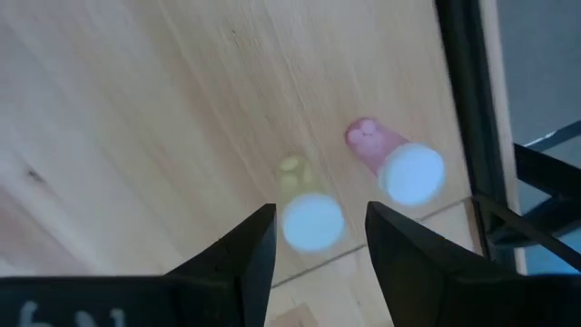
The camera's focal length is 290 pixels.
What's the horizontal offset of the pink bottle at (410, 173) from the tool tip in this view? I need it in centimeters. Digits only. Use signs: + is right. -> 3.8
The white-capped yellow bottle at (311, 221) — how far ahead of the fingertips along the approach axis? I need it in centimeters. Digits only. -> 1.1
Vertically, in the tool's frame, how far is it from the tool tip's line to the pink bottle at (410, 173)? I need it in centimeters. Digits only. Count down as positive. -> -1.1
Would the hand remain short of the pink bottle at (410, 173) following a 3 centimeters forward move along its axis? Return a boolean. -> false
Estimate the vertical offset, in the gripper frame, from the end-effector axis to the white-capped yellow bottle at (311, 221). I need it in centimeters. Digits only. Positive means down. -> 0.9
